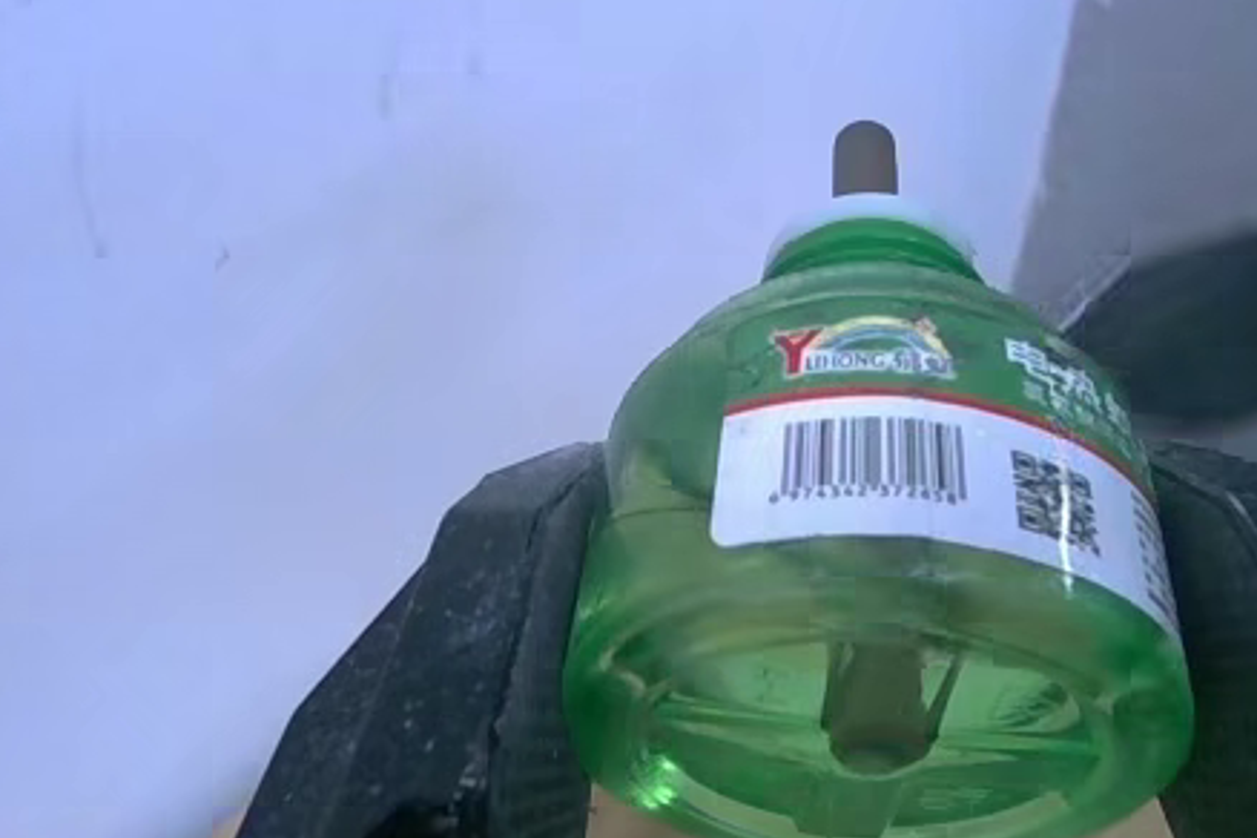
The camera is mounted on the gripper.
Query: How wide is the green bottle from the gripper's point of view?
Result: 4.6 cm
